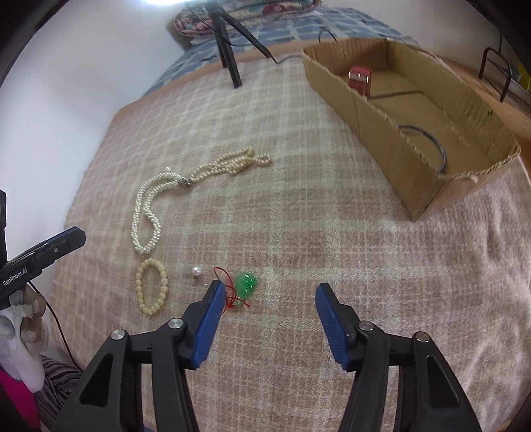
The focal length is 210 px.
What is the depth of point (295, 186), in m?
0.18
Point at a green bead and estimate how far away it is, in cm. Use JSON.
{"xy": [246, 282], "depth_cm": 16.5}
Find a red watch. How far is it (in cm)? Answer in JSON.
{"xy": [360, 77], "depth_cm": 14.5}
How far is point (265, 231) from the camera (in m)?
0.18
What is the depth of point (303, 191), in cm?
18.0
